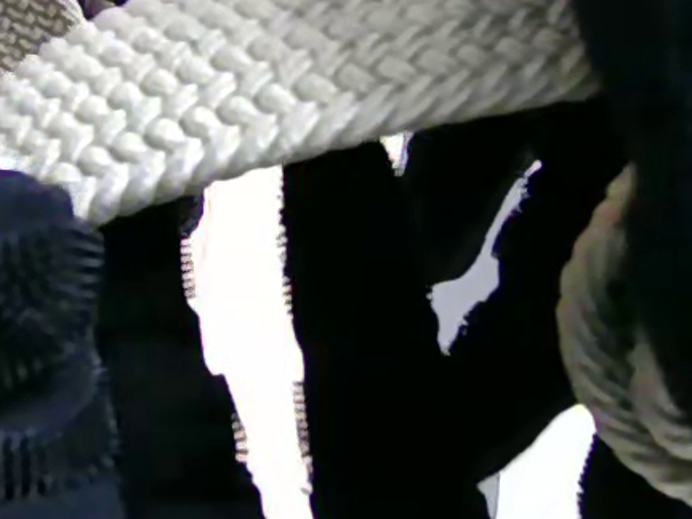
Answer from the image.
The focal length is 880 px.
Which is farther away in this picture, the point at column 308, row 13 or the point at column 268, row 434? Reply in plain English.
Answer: It would be the point at column 268, row 434.
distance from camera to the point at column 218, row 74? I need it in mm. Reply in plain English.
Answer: Depth: 91 mm.
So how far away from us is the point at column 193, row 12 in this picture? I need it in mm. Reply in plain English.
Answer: Around 91 mm.
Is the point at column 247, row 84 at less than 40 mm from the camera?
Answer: No
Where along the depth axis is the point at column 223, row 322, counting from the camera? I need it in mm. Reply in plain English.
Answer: 365 mm, roughly.
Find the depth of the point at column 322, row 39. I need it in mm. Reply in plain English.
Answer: About 92 mm.
